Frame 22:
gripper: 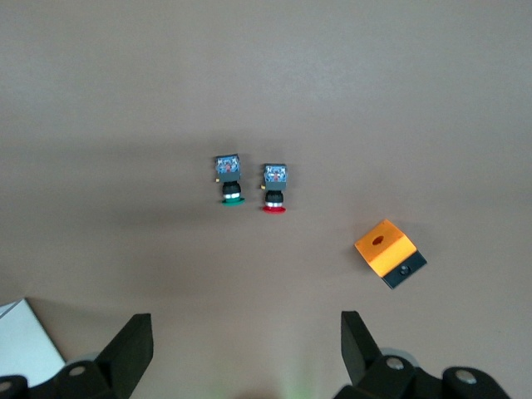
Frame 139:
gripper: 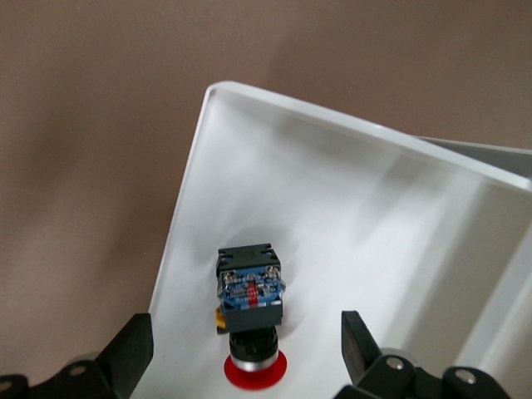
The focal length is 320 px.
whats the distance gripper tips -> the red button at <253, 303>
0.017 m
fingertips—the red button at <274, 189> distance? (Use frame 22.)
0.351 m
